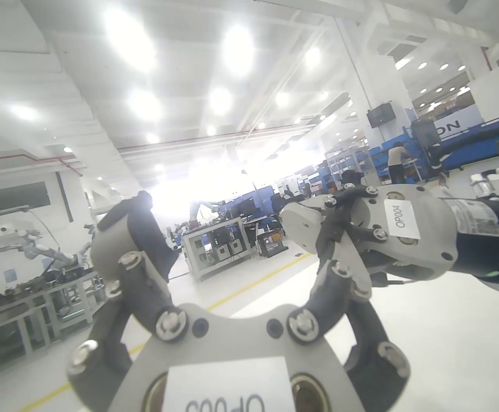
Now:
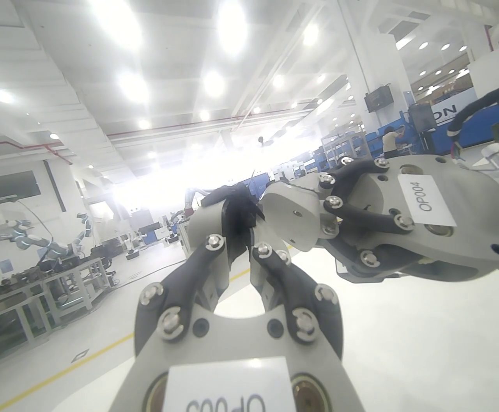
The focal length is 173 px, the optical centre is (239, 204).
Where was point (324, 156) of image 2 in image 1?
[328, 170]
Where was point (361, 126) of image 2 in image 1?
[365, 141]
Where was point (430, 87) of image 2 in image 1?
[432, 104]
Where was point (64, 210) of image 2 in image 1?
[71, 221]
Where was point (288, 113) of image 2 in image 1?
[292, 128]
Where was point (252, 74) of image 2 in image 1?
[257, 92]
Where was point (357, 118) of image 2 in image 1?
[360, 133]
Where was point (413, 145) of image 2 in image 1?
[418, 159]
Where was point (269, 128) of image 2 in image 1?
[273, 143]
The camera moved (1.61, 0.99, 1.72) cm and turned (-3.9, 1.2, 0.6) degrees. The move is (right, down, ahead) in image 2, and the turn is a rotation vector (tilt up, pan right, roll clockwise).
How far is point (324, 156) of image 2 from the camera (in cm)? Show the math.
Same point in image 1: (328, 170)
Lens distortion: small
With the camera's turn undone = (328, 170) rotated by (3.9, -1.2, -0.6) degrees = (324, 157)
Disparity in y = 157 − 156 = 1 px, too small to triangulate
Estimated depth ≈ 589.2 cm
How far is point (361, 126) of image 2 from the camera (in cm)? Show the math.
Same point in image 1: (365, 141)
Lens distortion: small
With the camera's turn undone = (365, 141) rotated by (3.9, -1.2, -0.6) degrees = (362, 127)
Disparity in x = 362 − 361 = 1 px, too small to triangulate
Estimated depth ≈ 621.9 cm
